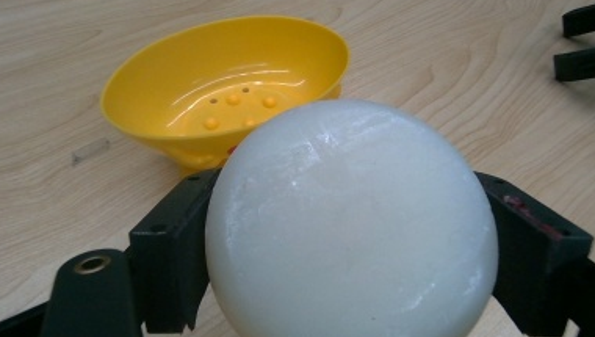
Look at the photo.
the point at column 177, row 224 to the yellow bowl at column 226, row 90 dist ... 145 mm
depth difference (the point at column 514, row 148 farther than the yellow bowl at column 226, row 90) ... 37 mm
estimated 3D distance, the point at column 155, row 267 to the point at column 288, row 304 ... 27 mm
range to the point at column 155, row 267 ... 66 mm
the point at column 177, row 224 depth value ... 68 mm
